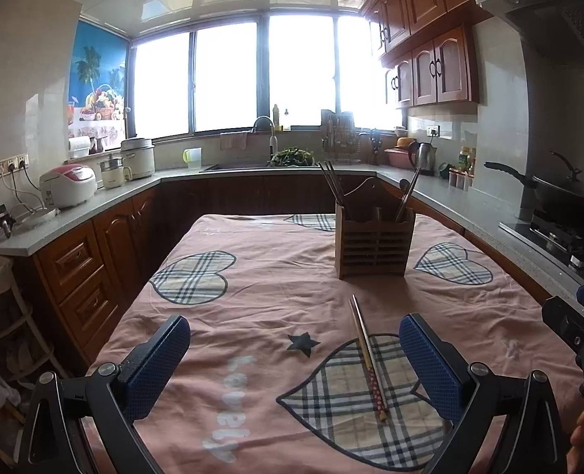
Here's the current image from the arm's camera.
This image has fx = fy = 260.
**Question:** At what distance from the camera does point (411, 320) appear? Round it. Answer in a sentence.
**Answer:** I'd estimate 4 in.

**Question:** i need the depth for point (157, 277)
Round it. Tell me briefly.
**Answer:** Maybe 19 in.

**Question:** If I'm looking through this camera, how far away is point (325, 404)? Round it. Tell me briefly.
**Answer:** 9 in or so.

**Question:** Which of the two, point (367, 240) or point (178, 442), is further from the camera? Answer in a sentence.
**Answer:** Point (367, 240) is deeper.

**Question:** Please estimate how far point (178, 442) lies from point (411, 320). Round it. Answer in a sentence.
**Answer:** My estimate is 10 in.

